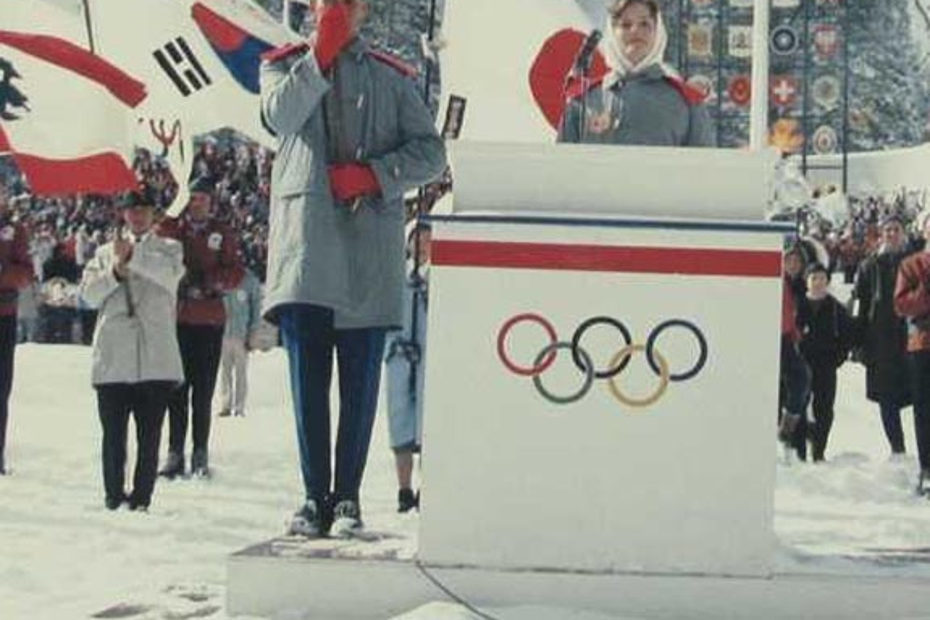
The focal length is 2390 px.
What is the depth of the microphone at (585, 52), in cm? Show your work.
Opposite edges: (594, 29), (580, 76)
Real size across the view ≈ 15.3 cm
Size in pixels = sqrt((594 - 580)^2 + (76 - 29)^2) = 49 px
Depth = focal length * real size / size in pixels = 2390 * 15.3 / 49 = 746.3 cm
